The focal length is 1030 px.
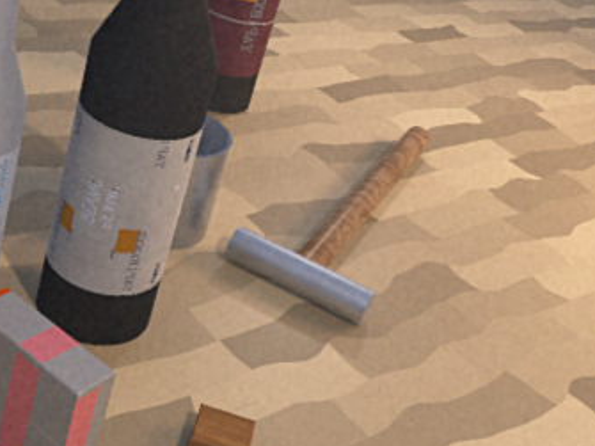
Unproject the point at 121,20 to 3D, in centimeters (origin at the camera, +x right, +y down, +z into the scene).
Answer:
(-9.7, -11.2, 55.8)

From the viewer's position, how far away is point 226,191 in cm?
86.1

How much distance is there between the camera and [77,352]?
0.528m

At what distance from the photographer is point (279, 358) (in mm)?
694

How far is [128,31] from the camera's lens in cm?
55.5

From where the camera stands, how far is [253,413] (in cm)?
64.1

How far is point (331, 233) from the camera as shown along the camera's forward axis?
80.0 centimetres

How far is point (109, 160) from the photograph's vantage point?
1.910 feet

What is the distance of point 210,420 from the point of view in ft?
1.967

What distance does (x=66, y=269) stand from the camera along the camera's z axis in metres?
0.625
